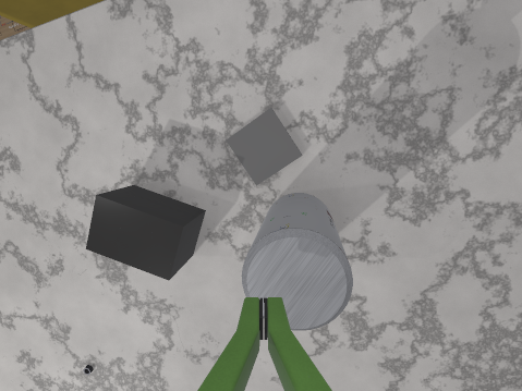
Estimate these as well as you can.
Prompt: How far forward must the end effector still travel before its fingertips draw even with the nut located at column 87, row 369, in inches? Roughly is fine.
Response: 7

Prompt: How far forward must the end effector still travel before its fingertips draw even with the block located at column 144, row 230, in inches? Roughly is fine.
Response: 4

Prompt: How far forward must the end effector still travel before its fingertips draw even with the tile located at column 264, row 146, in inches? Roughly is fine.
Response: 5

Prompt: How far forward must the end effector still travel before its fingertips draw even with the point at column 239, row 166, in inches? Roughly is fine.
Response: 6

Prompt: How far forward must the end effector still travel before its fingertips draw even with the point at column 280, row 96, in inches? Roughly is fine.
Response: 6

